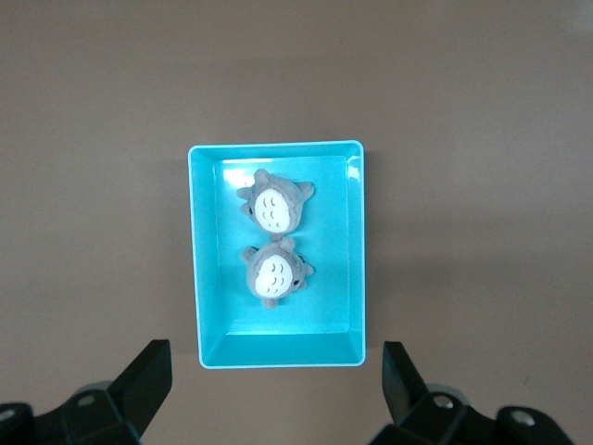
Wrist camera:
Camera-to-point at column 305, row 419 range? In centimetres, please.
63.3

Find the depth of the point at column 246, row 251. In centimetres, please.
59.5

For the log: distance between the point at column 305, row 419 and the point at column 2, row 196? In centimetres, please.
64.8

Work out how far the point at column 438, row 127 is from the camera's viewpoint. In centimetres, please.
58.5

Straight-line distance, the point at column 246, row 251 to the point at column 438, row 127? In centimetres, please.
37.6

